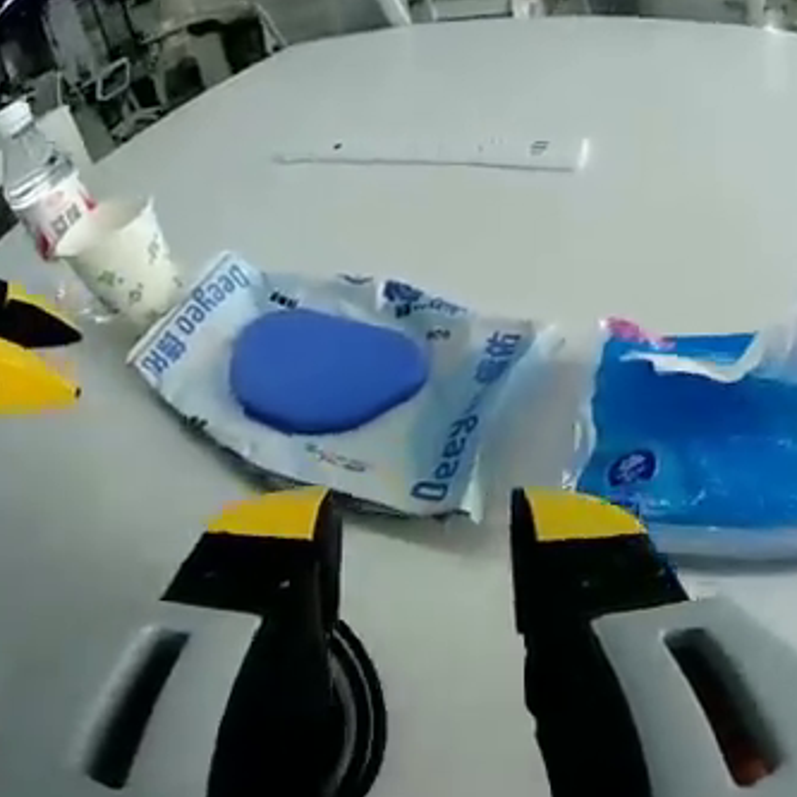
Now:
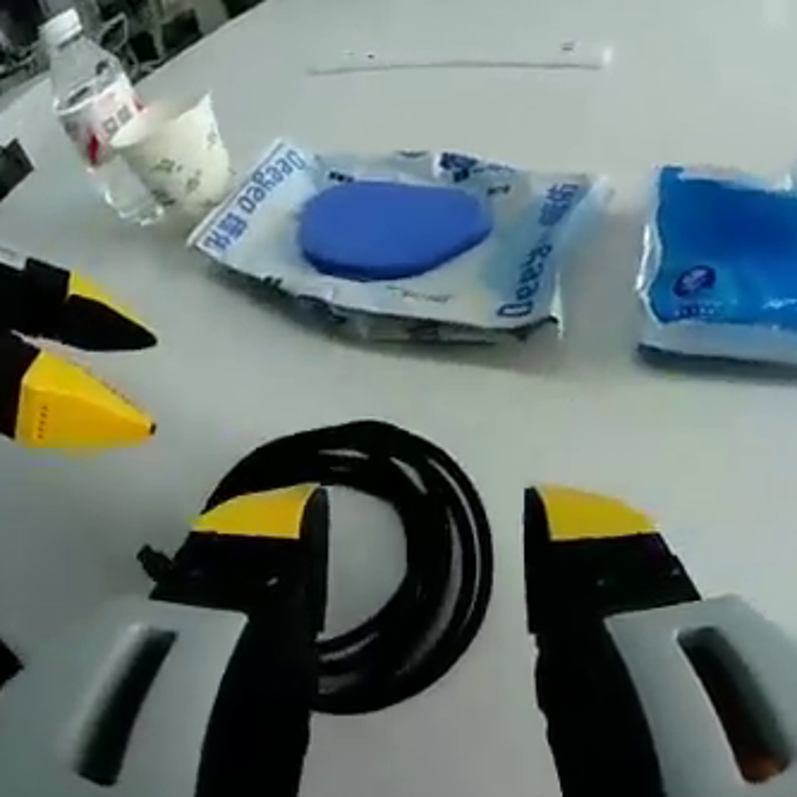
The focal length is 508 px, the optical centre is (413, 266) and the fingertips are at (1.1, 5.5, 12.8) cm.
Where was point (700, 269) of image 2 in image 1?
[638, 454]
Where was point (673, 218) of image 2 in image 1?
[610, 401]
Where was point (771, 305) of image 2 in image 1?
[718, 493]
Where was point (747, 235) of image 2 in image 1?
[699, 414]
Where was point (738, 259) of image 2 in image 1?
[686, 440]
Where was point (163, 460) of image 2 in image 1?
[104, 565]
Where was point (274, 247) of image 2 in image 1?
[206, 380]
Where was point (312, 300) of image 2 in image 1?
[231, 453]
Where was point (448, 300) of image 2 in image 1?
[365, 470]
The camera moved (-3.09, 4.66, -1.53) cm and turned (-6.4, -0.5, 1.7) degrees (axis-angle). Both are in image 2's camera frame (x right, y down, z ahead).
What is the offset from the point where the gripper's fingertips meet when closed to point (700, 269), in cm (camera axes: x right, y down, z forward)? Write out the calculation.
Same point in image 1: (638, 454)
Lens distortion: too large to triangulate
Depth ~ 18.0 cm
Right of the camera ~ 11.4 cm
Down from the camera ~ 0.1 cm
Offset = (right, down, depth) - fingertips = (11.4, 0.1, 18.0) - (1.1, 5.5, 12.8) = (10.3, -5.4, 5.2) cm
Would closing now pinch that exact spot? no
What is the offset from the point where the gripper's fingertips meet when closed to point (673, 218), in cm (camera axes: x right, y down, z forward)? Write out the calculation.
Same point in image 1: (610, 401)
Lens distortion: too large to triangulate
Depth ~ 18.5 cm
Right of the camera ~ 10.5 cm
Down from the camera ~ -1.9 cm
Offset = (right, down, depth) - fingertips = (10.5, -1.9, 18.5) - (1.1, 5.5, 12.8) = (9.4, -7.4, 5.7) cm
Would closing now pinch that exact spot? no
